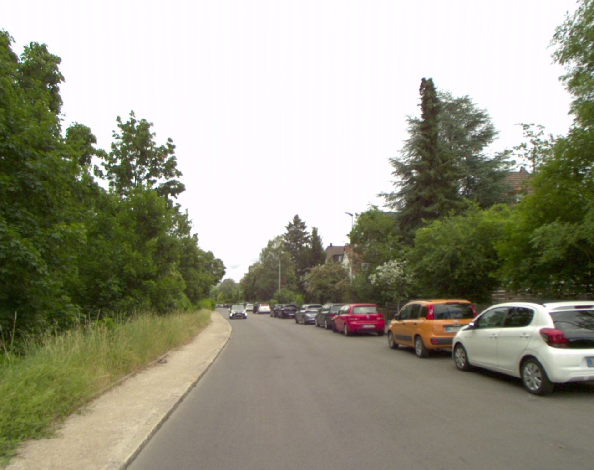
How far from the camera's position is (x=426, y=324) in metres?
10.6

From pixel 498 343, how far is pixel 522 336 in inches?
24.2

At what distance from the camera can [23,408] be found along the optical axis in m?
4.45

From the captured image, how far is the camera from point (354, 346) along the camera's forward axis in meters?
14.6

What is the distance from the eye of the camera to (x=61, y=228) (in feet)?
38.1

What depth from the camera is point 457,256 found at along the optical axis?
1693 cm

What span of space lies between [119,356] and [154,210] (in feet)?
45.6

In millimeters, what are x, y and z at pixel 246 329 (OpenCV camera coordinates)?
(-3276, 5918, 25271)

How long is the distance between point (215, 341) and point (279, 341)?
2697 mm

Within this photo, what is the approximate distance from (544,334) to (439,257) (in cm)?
1133

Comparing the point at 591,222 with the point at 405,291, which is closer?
the point at 591,222

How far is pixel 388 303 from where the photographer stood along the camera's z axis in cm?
2333

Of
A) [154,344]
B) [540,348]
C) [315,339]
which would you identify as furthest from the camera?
[315,339]

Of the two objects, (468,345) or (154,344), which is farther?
(154,344)

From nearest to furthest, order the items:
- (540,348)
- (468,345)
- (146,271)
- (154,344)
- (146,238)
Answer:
(540,348) < (468,345) < (154,344) < (146,271) < (146,238)

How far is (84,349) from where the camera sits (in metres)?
8.28

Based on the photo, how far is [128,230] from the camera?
21.8 meters

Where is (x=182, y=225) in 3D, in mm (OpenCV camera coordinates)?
(-17271, -1165, 61631)

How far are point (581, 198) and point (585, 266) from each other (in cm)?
234

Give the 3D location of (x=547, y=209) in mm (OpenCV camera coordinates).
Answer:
(6772, -590, 11997)

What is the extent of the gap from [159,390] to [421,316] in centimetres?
693

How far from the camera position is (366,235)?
27808 mm
